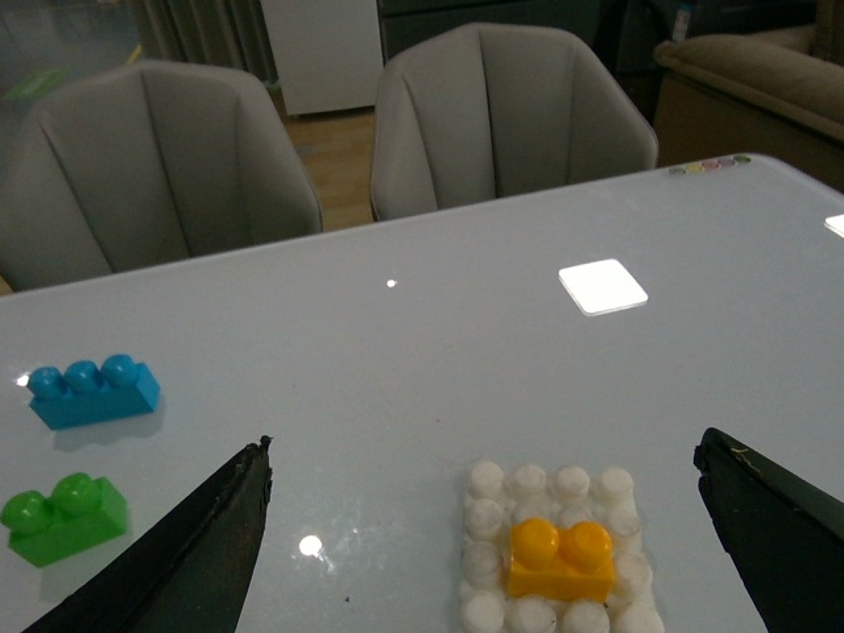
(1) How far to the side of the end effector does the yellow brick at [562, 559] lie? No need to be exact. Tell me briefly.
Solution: Something like 8 centimetres to the right.
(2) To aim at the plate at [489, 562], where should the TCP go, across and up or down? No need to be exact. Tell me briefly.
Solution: 4 centimetres to the right and 24 centimetres down, roughly.
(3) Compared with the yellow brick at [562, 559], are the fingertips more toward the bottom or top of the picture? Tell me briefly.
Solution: The fingertips are nearer the top of the picture than the yellow brick at [562, 559].
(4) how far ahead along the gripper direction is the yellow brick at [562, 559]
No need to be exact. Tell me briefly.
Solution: About 13 centimetres, forward only.
